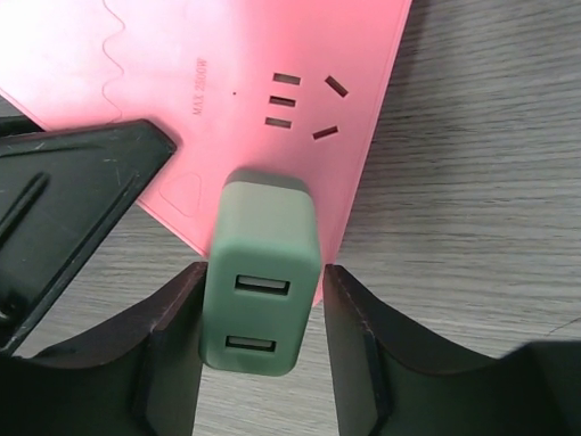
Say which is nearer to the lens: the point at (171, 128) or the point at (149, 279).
the point at (171, 128)
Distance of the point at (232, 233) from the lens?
104 mm
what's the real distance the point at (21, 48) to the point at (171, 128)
44 mm
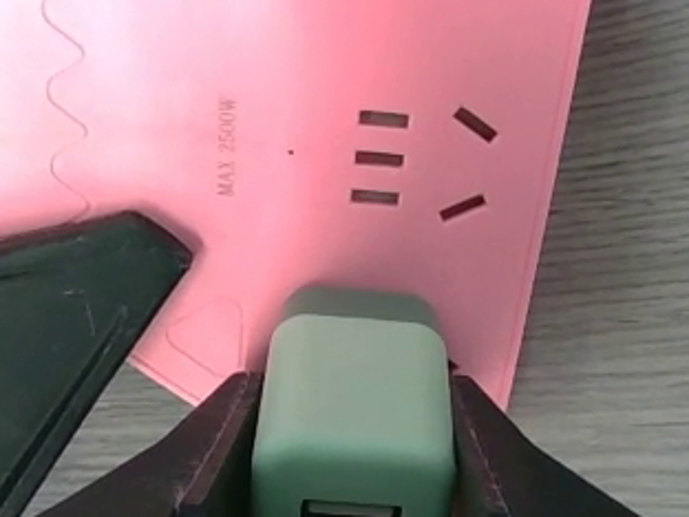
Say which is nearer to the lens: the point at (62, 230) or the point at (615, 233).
the point at (62, 230)
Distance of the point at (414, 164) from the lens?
134 mm
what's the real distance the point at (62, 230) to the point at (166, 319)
23 mm
